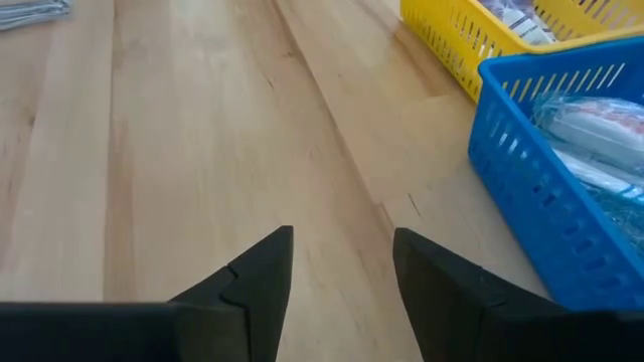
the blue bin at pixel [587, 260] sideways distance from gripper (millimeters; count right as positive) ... 89
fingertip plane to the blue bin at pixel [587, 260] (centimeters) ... 0.7
